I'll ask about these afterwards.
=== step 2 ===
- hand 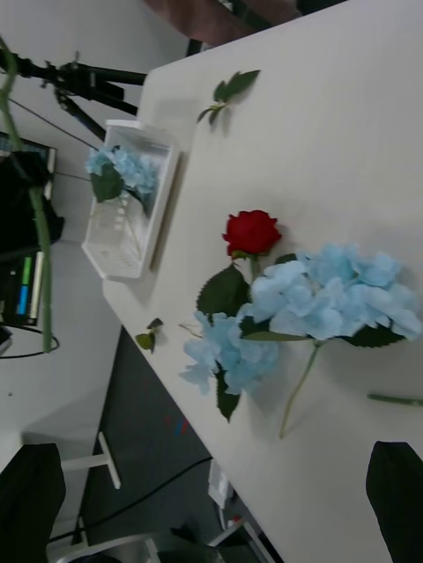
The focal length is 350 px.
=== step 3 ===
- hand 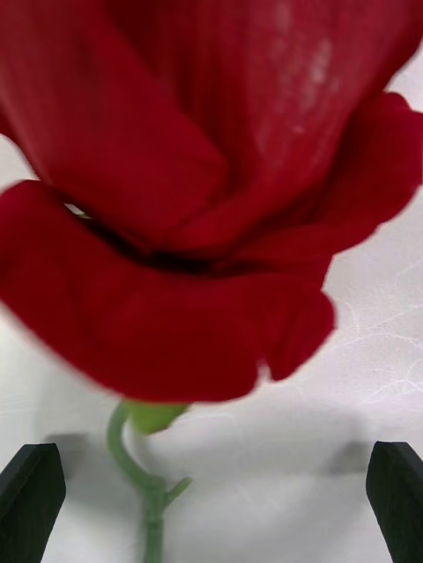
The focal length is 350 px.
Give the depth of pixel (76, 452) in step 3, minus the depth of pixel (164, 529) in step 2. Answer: -7 feet.
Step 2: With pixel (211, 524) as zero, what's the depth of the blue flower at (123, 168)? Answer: -3 feet.
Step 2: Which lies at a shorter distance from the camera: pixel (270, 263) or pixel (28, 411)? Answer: Pixel (270, 263).
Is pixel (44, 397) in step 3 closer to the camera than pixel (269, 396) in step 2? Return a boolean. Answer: True
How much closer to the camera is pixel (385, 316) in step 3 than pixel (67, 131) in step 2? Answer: 7 feet.
